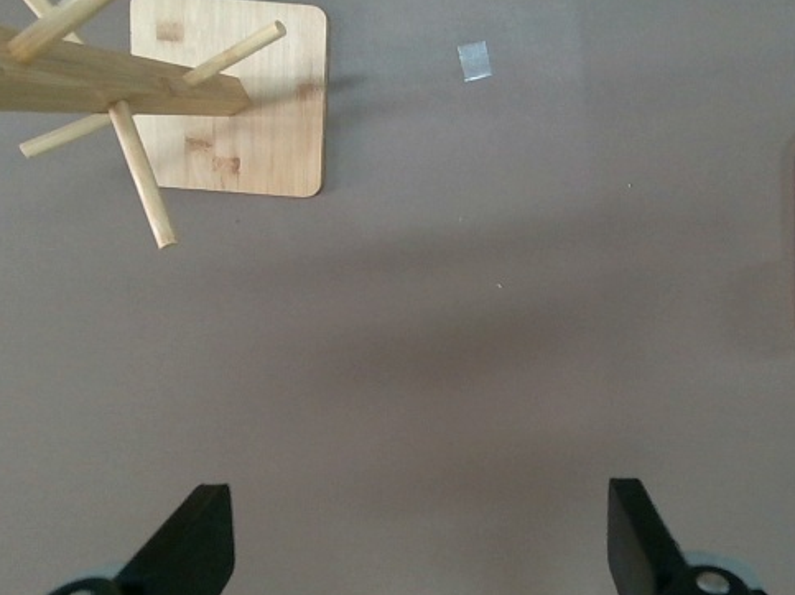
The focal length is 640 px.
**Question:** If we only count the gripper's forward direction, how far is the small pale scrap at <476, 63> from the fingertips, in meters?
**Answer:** 0.397 meters.

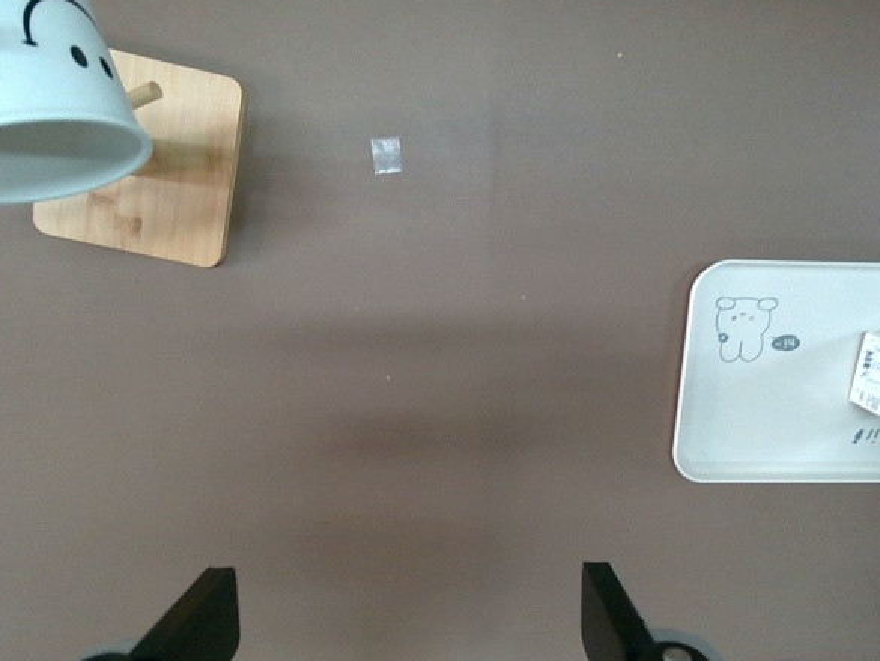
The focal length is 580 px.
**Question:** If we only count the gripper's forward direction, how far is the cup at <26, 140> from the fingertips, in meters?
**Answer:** 0.135 meters.

